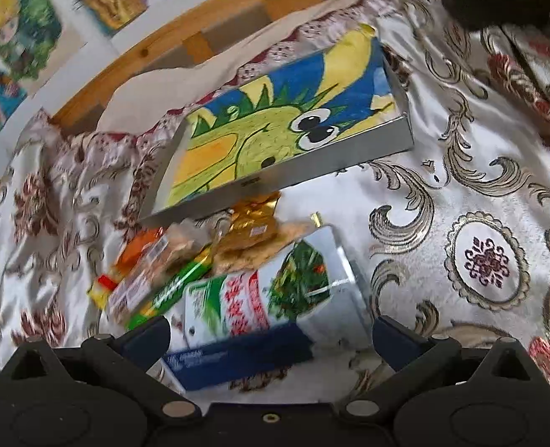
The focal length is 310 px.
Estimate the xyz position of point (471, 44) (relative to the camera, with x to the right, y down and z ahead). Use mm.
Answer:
(209, -195, 244)

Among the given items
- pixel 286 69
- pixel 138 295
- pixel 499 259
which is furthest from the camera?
pixel 286 69

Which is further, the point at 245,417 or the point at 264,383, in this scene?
the point at 264,383

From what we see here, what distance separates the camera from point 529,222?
18.1 cm

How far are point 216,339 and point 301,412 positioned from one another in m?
0.196

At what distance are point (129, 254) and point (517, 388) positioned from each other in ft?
1.216

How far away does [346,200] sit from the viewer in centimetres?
27.1

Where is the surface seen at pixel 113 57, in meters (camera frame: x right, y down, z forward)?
(-0.399, -0.422, 0.626)

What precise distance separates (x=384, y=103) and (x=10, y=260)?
63.8 cm

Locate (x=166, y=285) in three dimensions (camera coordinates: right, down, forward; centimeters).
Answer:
(-11.0, 6.2, 30.2)

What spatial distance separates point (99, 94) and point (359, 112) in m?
0.635

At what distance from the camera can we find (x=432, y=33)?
1.012 ft

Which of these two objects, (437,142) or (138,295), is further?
(138,295)

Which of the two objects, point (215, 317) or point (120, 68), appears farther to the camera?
point (120, 68)

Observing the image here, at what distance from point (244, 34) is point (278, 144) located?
371mm

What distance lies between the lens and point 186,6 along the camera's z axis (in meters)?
0.565

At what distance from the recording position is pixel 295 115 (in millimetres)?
406

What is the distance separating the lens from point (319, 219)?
27.0 centimetres

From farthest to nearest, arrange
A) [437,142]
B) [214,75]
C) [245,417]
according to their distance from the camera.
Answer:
[214,75]
[437,142]
[245,417]

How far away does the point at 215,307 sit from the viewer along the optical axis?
0.829 feet

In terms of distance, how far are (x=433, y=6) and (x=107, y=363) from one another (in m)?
0.485

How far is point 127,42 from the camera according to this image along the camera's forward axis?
1.982 ft

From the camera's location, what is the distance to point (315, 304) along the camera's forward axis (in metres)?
0.209
